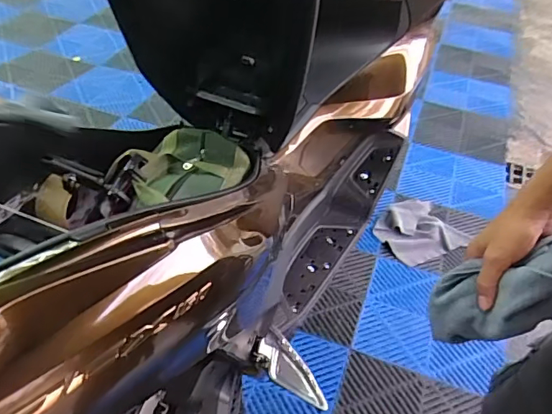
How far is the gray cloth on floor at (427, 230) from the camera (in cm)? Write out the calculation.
Opposite edges: (390, 205), (449, 253)
True size ≈ 26.4 cm
Size in pixels = √((449 - 390)² + (253 - 205)²) = 76 px
Focal length ≈ 490 px
Depth = focal length · true size / size in pixels = 490 · 26.4 / 76 = 170.2 cm
